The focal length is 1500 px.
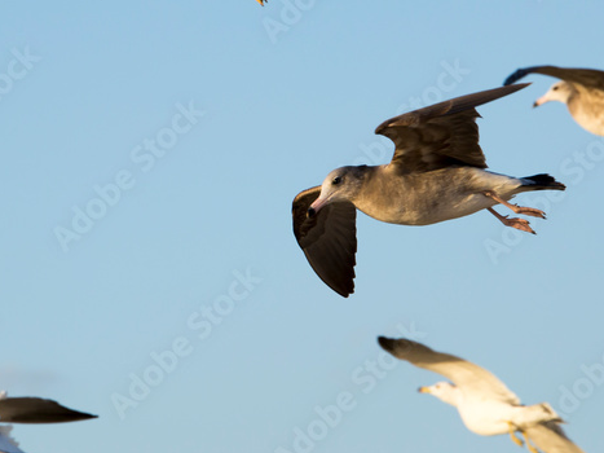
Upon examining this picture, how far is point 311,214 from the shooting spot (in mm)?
19038

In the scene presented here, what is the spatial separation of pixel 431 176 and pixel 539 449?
3.64 meters

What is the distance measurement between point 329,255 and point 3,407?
6.00m

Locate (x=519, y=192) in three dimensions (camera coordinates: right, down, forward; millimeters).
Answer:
(2408, -381, 16781)

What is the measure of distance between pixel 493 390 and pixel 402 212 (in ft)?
10.8

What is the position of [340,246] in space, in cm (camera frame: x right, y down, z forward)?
(50, 26, 1965)

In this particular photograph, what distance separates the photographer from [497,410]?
45.7 feet

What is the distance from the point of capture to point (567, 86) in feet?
47.2

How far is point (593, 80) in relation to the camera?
13.6 meters

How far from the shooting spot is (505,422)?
543 inches

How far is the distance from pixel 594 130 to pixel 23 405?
20.0 feet

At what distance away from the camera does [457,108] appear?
14.9 meters

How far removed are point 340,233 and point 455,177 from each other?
128 inches

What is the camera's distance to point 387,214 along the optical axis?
16847mm

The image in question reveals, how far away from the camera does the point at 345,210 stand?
19.7m

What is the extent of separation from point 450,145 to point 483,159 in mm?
513

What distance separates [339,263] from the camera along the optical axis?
1962cm

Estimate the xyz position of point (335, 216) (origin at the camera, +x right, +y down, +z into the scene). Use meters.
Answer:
(0.44, -0.13, 19.68)
